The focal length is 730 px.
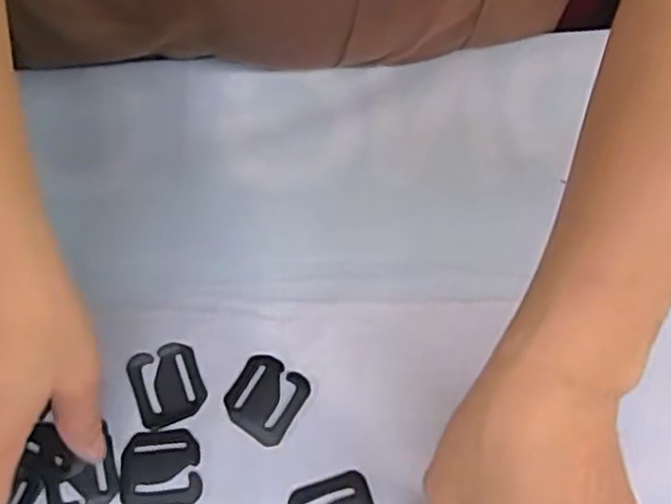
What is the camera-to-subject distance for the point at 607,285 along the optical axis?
0.260 metres

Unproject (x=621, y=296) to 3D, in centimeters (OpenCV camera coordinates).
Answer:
(9.4, 1.4, 26.0)

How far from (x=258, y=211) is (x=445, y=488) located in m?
0.186

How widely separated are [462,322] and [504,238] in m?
0.055

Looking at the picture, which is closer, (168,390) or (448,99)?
(168,390)

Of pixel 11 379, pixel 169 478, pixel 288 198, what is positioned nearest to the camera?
pixel 11 379

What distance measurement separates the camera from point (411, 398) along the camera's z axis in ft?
1.232

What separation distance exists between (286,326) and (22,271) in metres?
0.152

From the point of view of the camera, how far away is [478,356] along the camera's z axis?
38.3 centimetres

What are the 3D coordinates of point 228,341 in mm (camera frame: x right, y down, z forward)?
(-57, 46, 379)

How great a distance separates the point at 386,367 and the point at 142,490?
0.135 m

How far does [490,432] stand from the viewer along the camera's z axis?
270mm

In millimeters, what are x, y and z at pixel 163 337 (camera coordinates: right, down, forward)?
(-92, 45, 377)

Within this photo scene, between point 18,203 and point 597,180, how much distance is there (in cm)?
21.5

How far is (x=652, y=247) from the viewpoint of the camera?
0.259m

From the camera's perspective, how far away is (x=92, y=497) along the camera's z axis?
34.4 centimetres

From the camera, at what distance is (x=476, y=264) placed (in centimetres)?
40.4

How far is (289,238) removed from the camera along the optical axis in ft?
1.331

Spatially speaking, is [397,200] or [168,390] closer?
[168,390]

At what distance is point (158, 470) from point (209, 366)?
0.056m

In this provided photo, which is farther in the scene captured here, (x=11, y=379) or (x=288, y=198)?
(x=288, y=198)

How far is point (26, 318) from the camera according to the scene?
0.269 metres

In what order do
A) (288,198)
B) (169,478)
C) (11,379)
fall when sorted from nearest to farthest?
(11,379)
(169,478)
(288,198)
